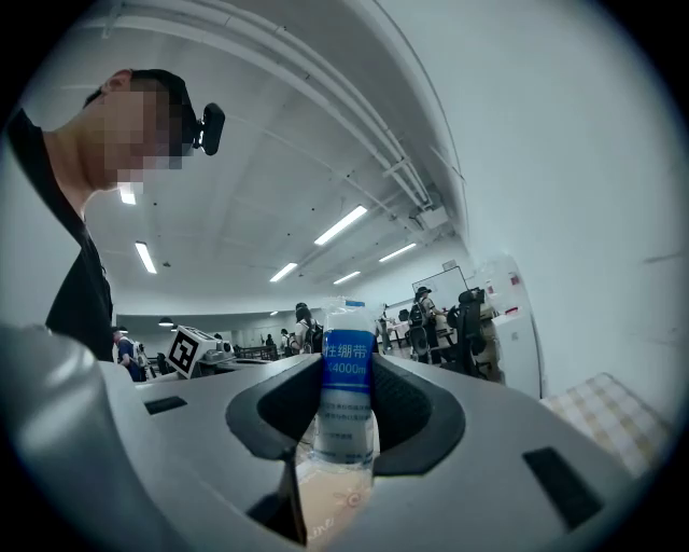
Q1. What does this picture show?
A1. A fisheye view from a gripper shows its jaws around a clear plastic-wrapped item with a blue and white label, while a person in a black cap stands at the left and other people are in the large white room behind.

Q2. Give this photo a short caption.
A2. Gripper holding a plastic-wrapped item indoors

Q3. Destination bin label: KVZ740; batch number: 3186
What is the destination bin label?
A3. The destination bin label is KVZ740.

Q4. How far does the ceiling lights located at <342, 224> lie from the point of view of this shot? Measure in meters. Use a full sentence.
A4. The ceiling lights located at <342, 224> are at a depth of 2.81 m.

